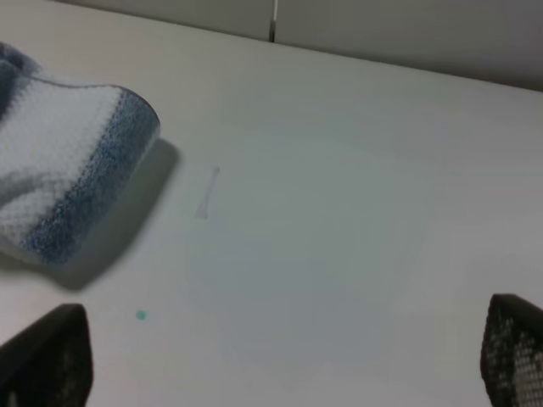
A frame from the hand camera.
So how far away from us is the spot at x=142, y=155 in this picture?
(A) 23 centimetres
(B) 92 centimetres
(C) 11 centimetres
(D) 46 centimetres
D
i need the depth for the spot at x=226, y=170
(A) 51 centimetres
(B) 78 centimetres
A
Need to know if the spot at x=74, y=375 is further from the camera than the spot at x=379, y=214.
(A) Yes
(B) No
B
